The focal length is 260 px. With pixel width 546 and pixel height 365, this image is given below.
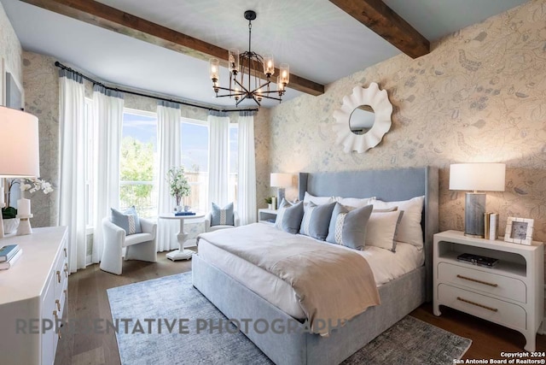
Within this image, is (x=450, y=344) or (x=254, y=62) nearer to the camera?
(x=450, y=344)

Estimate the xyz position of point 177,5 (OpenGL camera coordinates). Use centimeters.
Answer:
(-84, 155, -224)

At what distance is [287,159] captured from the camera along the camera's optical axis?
4.88 m

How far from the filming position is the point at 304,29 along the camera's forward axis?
8.50 ft

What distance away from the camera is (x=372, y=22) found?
2213mm

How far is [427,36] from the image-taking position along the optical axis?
8.95ft

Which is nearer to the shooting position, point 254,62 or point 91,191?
point 254,62

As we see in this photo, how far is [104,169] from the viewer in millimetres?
3879

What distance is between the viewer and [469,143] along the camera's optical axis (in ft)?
8.36

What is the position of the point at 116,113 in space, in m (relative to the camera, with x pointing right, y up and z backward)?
(-2.46, 1.09, -4.02)

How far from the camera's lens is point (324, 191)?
3869 mm

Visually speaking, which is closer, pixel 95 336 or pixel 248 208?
pixel 95 336

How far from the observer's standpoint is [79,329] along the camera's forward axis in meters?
2.17

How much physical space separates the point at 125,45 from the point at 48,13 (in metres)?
0.68

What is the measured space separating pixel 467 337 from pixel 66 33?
4.72 m

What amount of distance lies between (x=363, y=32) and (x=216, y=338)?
319 cm

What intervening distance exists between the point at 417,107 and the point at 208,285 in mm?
3023

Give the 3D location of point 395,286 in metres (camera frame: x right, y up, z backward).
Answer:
(1.05, -0.89, -2.19)

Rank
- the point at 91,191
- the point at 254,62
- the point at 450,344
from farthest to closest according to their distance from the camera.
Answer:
1. the point at 91,191
2. the point at 254,62
3. the point at 450,344

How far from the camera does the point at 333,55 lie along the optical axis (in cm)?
314

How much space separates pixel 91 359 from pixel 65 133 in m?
2.83

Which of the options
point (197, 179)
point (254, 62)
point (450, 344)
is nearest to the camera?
point (450, 344)

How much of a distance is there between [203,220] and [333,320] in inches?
151
